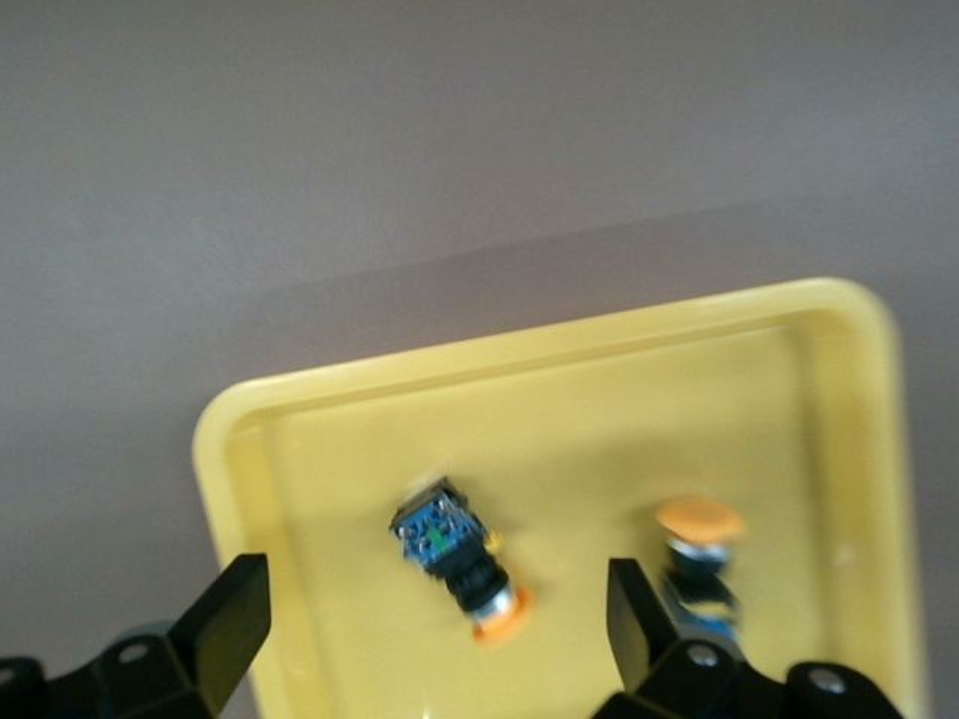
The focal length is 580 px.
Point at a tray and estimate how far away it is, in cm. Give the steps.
Position in the image: (751, 397)
Edge pixels: (220, 555), (908, 495)
Size in pixels = sqrt((908 - 220)**2 + (555 - 495)**2) = 691 px
Real size ~ 33.6 cm
Depth = focal length * real size / size in pixels = 580 * 33.6 / 691 = 28.2 cm
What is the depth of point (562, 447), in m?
0.303
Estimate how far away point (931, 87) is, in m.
0.280
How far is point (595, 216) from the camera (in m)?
0.288
